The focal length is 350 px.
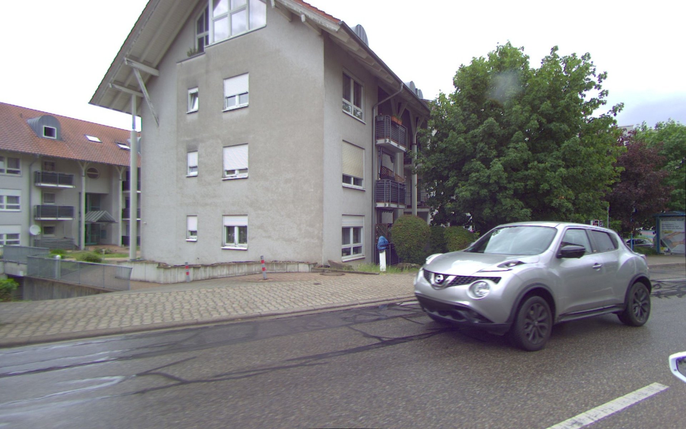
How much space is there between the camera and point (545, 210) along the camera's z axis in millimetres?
15365

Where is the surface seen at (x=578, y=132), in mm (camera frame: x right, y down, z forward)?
(8868, -3097, 13408)

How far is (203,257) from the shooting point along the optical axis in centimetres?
1529

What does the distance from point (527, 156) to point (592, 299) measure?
9890 mm

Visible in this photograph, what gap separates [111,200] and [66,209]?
5207 millimetres

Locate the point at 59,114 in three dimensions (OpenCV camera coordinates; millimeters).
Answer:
(-29387, -10138, 36129)

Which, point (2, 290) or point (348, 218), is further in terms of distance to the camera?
point (348, 218)

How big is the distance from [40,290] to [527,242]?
2181 cm

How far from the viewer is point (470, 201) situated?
46.0 feet

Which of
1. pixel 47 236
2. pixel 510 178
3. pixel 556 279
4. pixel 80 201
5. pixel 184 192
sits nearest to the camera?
pixel 556 279

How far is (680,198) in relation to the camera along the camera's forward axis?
68.7ft

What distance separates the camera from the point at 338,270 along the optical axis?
1105 centimetres

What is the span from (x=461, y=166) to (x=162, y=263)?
14580 mm

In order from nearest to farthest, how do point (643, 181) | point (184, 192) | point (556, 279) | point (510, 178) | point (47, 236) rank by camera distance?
1. point (556, 279)
2. point (510, 178)
3. point (184, 192)
4. point (643, 181)
5. point (47, 236)

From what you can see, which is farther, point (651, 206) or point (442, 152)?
point (651, 206)

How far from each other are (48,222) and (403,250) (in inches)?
1339

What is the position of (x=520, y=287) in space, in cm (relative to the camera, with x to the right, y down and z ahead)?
(217, 84, 436)

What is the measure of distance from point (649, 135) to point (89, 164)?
4610cm

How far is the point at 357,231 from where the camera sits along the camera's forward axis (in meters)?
15.3

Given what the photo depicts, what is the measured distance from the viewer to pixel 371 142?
15.8 metres

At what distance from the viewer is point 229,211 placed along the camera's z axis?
47.4ft

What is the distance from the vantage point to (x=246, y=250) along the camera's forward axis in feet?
45.8

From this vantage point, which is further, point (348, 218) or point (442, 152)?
point (442, 152)
